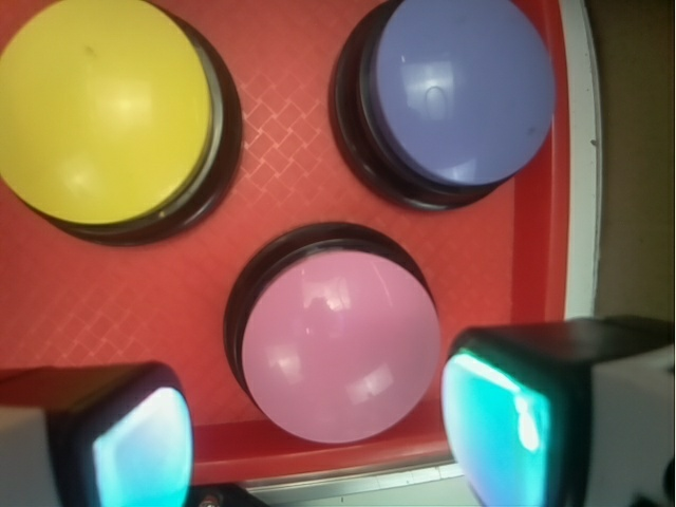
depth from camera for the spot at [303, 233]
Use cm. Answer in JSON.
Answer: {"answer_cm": 13.1}
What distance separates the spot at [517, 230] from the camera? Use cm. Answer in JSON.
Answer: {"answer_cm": 15.8}
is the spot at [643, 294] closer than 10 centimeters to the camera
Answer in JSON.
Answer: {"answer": false}
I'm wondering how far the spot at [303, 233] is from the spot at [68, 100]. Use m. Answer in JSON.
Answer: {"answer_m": 0.084}
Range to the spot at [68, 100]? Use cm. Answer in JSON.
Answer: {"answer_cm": 9.3}
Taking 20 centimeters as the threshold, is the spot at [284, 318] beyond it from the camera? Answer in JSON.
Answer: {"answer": false}
